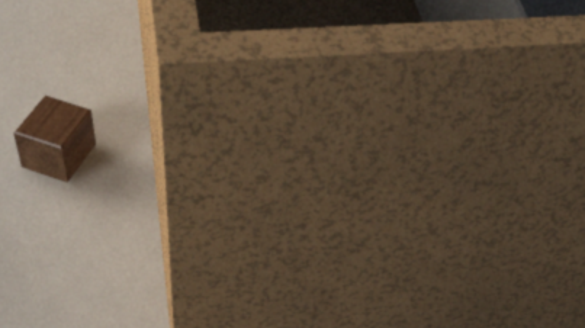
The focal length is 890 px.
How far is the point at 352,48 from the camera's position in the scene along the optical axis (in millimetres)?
273

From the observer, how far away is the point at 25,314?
1.492 ft

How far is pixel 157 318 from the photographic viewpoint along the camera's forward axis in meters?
0.459

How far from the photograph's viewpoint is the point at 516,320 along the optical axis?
0.404m

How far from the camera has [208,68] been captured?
0.266m

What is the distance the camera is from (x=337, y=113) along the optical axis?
288mm

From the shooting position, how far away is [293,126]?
28.9cm
